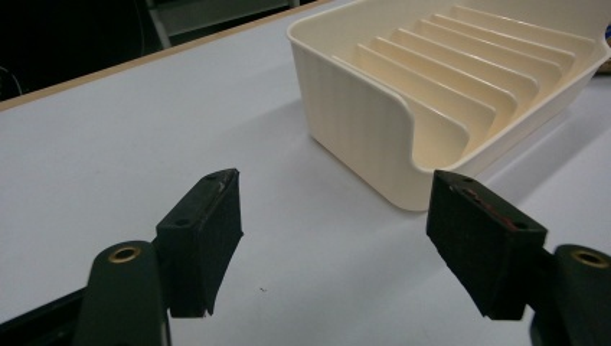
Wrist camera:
Camera-to-point at [578, 196] range?
[A] 21.3 cm
[B] 6.3 cm
[C] 11.6 cm
[D] 3.4 cm
Answer:
[A] 21.3 cm
Let me know the depth of the point at [82, 48].
[A] 136.1 cm
[B] 232.3 cm
Answer:
[A] 136.1 cm
How far from the camera would you say the point at [327, 283] is?
[A] 18.4 cm
[B] 12.1 cm
Answer:
[A] 18.4 cm
How far does the camera sit from the point at [541, 134]?
[A] 220.1 cm
[B] 108.0 cm
[C] 26.0 cm
[D] 53.0 cm
Answer:
[C] 26.0 cm
